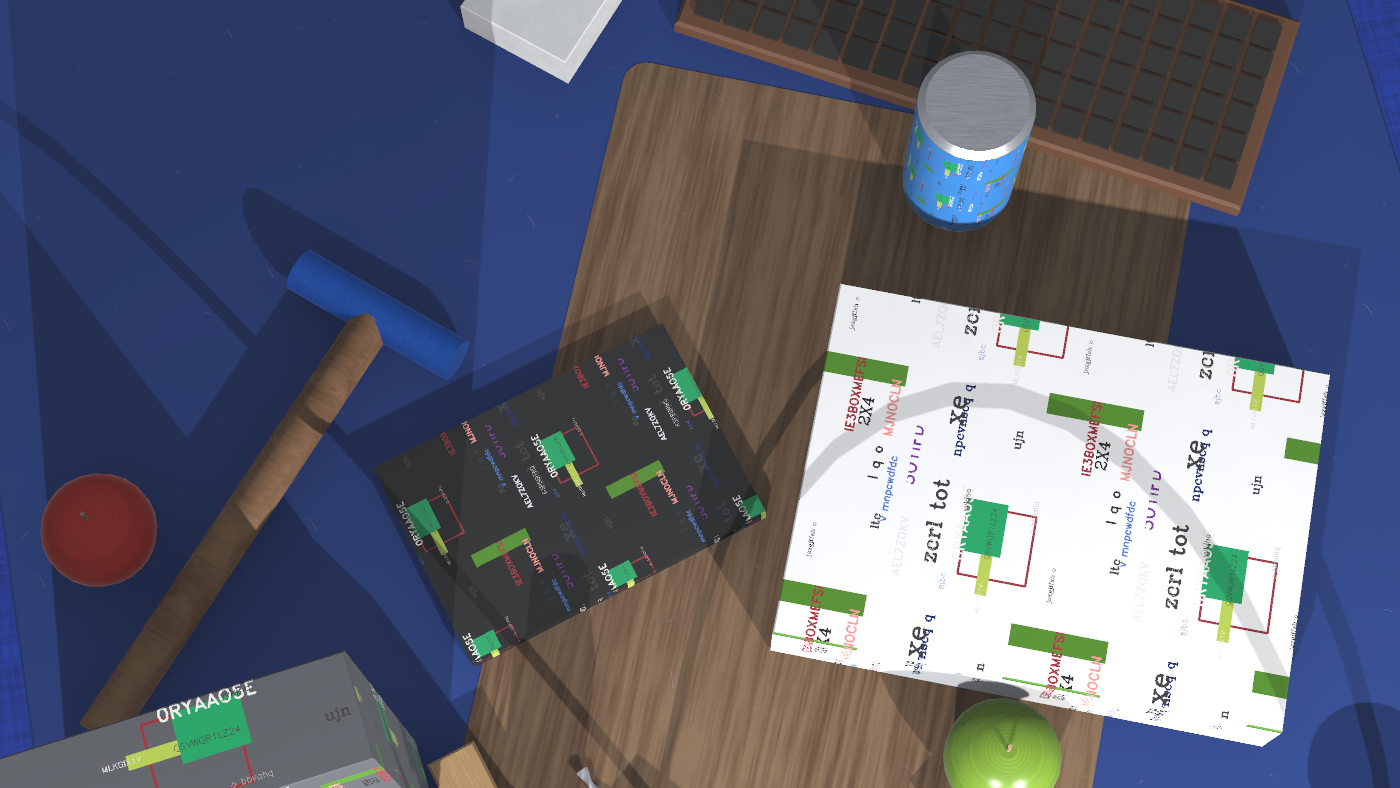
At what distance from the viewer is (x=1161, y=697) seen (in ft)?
4.44

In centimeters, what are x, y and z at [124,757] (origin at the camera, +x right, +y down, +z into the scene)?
(-25.8, 16.3, 111.5)

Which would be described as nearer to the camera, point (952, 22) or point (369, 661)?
point (369, 661)

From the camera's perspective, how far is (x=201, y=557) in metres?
1.41

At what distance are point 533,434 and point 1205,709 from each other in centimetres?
40.9

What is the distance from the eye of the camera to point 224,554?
4.621 ft

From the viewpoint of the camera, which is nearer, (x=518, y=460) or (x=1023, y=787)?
(x=1023, y=787)

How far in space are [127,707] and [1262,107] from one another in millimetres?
751

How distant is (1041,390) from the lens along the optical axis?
140.2 cm

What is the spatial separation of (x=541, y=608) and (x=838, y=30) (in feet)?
1.30

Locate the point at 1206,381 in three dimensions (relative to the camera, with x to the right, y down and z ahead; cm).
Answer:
(28.6, -0.7, 140.3)

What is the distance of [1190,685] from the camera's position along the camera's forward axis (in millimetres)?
1355

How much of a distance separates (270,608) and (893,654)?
35.8cm

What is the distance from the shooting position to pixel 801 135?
1504 millimetres

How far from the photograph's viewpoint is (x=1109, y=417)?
1.40m

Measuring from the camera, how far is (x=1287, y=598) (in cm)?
136.8

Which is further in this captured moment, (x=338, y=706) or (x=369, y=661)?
(x=369, y=661)
